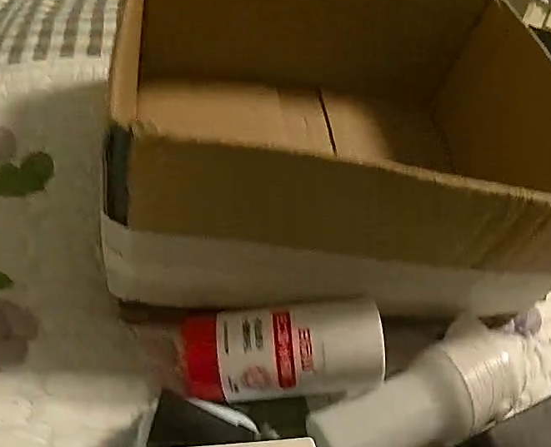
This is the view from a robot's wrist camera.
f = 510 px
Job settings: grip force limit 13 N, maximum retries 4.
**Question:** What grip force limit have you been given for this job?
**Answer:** The grip force limit is 13 N.

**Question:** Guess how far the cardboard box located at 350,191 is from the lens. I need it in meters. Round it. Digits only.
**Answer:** 0.16

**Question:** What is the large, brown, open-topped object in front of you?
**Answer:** A cardboard box

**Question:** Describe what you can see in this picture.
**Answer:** An open, empty cardboard box sits on a quilted white cover with a floral pattern, with a red-and-white container and a plain whitish bottle-like object lying in front of it.

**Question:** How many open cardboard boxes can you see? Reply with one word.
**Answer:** One

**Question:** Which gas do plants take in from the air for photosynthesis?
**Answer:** Carbon dioxide

